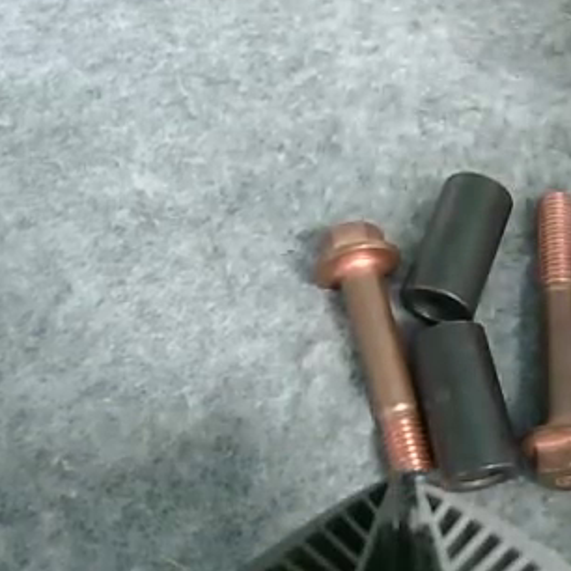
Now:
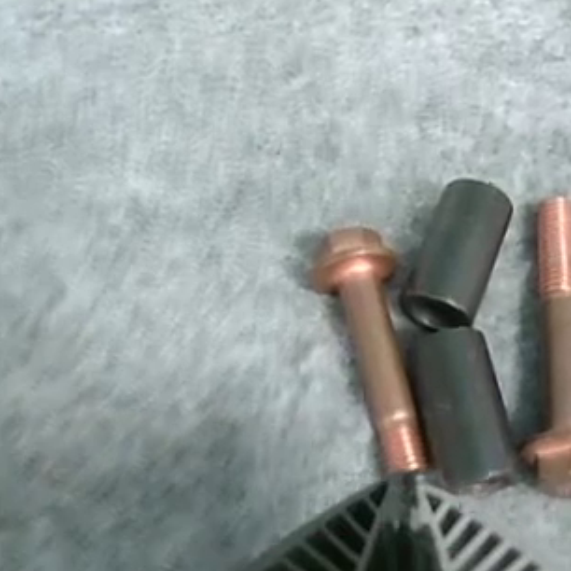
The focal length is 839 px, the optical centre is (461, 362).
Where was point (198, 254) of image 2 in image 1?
[204, 250]
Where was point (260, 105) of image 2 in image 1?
[263, 100]
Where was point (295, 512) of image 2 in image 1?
[299, 505]
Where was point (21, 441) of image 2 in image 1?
[30, 434]
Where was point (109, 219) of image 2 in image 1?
[115, 214]
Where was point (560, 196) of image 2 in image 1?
[559, 191]
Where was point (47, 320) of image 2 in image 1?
[54, 315]
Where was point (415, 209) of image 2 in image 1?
[416, 205]
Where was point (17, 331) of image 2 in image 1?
[25, 326]
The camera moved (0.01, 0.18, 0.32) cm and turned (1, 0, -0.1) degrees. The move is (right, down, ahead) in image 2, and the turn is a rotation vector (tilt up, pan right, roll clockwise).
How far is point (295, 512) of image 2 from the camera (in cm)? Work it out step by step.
In image 1: (299, 505)
Lens distortion: small
Without the rotation = (299, 505) rotated by (-1, 0, 0.1) degrees = (298, 520)
Parallax in y = 520 - 512 = 8 px, too small to triangulate
Estimated depth ~ 17.8 cm
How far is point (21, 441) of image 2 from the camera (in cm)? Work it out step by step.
In image 1: (30, 434)
Lens distortion: small
Without the rotation = (30, 434) rotated by (-1, 0, 0.1) degrees = (29, 448)
Parallax in x = 29 - 21 = 8 px, too small to triangulate
Estimated depth ~ 18.2 cm
